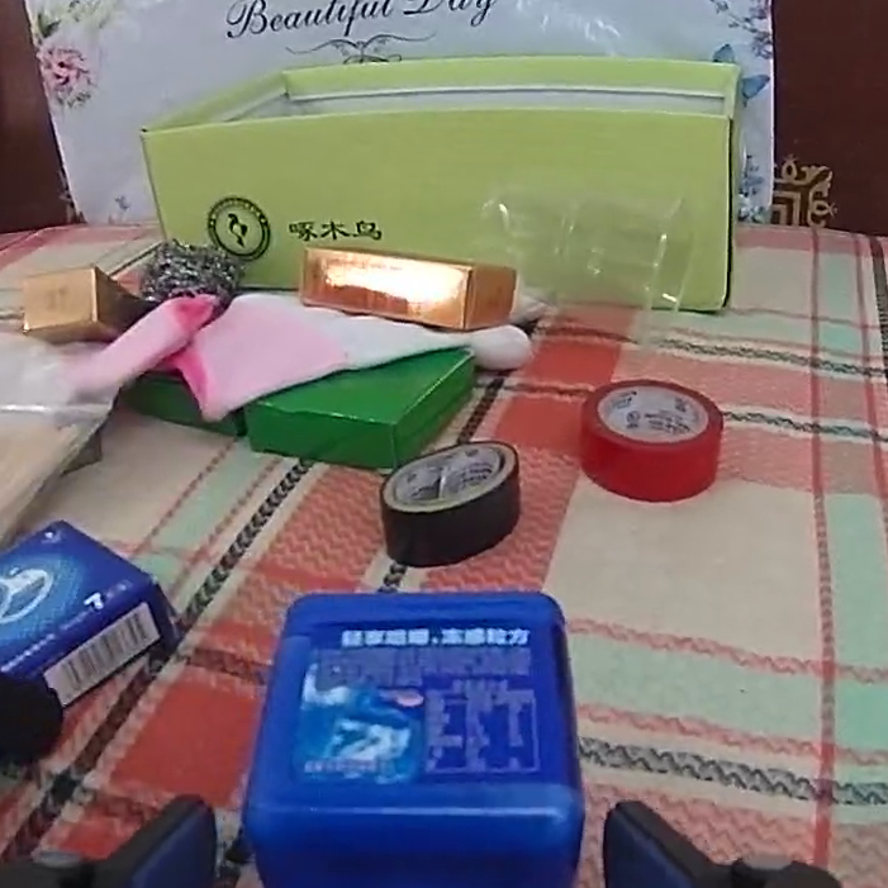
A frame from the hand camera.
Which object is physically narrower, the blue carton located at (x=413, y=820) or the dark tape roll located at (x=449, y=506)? the dark tape roll
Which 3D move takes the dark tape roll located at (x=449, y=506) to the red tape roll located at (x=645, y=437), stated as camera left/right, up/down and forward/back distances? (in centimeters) 6.2 centimetres right, then 2.4 centimetres up, then 2.2 centimetres forward
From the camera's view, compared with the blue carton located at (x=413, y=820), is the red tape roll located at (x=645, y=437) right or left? right
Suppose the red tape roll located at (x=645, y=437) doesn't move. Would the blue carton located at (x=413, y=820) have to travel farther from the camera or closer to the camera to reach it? farther
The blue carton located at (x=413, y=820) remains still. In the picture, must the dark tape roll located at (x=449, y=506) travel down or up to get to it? down
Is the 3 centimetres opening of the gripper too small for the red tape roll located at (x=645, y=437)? yes
